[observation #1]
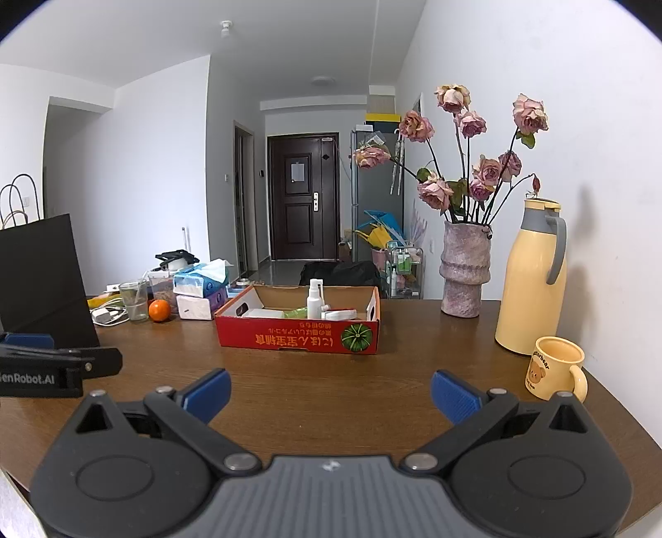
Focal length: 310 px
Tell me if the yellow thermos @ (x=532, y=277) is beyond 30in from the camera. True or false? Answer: false
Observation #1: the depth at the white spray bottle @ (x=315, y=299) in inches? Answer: 24.2in
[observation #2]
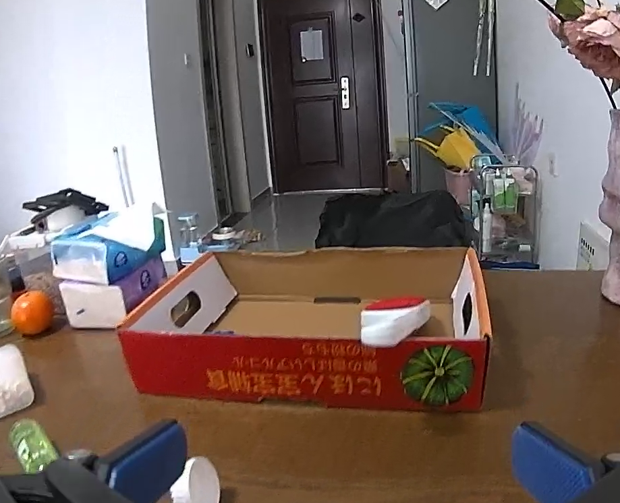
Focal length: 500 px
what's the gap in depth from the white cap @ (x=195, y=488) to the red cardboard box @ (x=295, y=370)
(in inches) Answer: 4.4in
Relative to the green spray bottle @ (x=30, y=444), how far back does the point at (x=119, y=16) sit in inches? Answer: 89.6in
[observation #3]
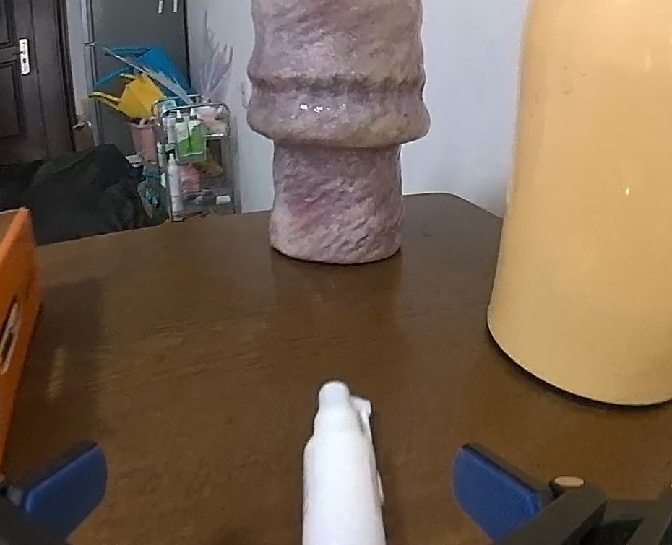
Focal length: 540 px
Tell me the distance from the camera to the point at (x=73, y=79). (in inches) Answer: 153.5in
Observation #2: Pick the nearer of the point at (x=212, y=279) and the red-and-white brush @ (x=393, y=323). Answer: the red-and-white brush @ (x=393, y=323)
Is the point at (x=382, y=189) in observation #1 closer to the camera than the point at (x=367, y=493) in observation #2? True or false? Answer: false
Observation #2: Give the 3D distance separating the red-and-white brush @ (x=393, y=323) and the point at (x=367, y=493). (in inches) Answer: 4.7in
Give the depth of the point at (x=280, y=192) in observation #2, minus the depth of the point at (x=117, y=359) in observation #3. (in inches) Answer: 188.5in
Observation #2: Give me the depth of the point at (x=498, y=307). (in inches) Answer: 22.7in
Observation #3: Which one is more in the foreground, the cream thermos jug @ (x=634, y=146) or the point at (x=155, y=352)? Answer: the cream thermos jug @ (x=634, y=146)
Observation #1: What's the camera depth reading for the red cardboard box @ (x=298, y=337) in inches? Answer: 23.3in
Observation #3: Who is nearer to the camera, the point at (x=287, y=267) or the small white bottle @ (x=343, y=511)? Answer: the small white bottle @ (x=343, y=511)
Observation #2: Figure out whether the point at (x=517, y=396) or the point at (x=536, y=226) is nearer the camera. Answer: the point at (x=517, y=396)
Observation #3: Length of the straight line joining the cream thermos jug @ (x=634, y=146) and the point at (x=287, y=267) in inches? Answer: 10.5in
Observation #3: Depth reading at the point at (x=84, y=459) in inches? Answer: 4.2in
